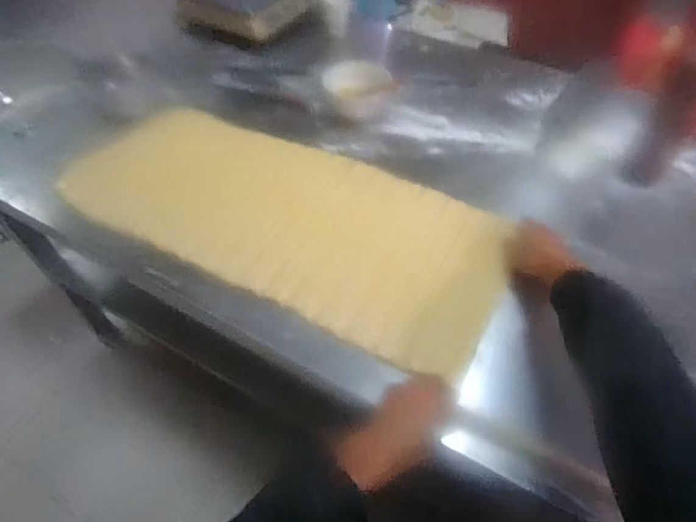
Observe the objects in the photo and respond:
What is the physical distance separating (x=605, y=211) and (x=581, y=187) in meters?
0.074

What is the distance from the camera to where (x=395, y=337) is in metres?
0.647

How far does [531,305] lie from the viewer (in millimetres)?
674

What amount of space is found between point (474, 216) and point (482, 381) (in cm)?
29.5

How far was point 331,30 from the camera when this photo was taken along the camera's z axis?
124.8 cm

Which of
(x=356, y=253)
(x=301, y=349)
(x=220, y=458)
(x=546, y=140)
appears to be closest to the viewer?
(x=301, y=349)

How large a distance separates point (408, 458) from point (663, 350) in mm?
277

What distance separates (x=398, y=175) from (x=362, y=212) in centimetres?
15.5

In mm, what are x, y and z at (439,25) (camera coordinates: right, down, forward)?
(382, -987, 1837)

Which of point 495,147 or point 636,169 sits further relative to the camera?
point 495,147

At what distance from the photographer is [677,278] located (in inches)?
28.56

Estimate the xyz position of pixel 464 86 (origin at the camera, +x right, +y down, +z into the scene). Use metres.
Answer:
(0.297, -0.446, 1.120)

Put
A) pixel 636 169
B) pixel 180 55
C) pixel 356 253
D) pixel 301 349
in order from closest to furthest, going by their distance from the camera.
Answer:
pixel 301 349 → pixel 356 253 → pixel 636 169 → pixel 180 55

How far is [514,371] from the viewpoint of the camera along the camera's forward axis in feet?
1.977

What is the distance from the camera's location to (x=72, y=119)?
3.090ft

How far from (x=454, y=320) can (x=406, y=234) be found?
0.589ft

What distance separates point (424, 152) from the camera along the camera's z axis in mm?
940

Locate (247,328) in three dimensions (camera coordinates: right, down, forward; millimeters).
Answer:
(-154, 104, 674)

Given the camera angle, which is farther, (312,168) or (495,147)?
(495,147)

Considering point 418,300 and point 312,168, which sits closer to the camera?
point 418,300

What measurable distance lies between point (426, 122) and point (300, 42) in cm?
49.2

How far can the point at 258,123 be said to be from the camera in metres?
1.027

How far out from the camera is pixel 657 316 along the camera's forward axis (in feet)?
2.329
